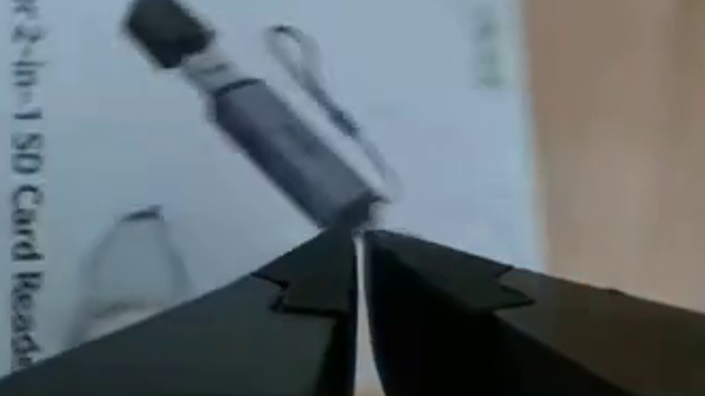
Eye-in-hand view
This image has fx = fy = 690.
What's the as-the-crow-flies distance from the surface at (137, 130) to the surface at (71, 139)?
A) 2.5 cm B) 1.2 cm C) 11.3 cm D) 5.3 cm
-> B
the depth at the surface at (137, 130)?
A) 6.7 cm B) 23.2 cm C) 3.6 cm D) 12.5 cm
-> D
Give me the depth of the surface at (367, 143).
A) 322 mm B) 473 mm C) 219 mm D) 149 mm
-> D
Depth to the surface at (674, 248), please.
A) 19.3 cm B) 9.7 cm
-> A
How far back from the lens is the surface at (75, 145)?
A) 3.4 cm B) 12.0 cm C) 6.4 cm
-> B
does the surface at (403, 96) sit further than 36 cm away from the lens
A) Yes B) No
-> B
